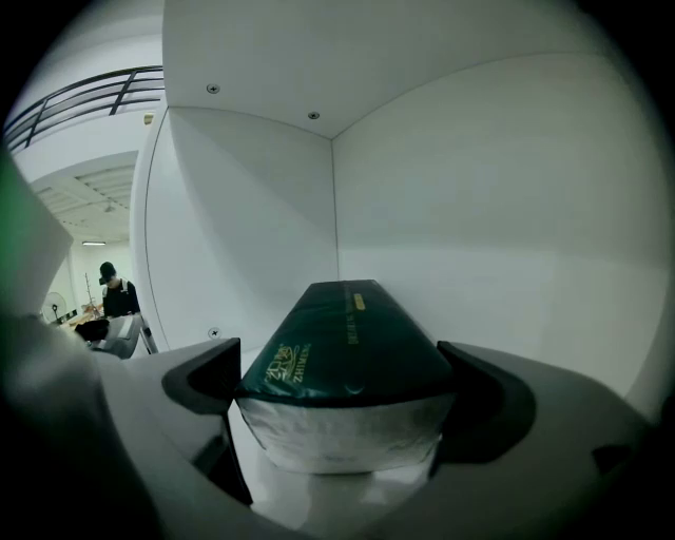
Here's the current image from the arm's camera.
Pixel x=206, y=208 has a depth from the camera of 13.2 cm.
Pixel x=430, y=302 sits 14.8 cm from the camera.
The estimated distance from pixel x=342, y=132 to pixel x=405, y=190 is 14.5 cm.
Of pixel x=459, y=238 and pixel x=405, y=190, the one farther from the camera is pixel x=405, y=190.
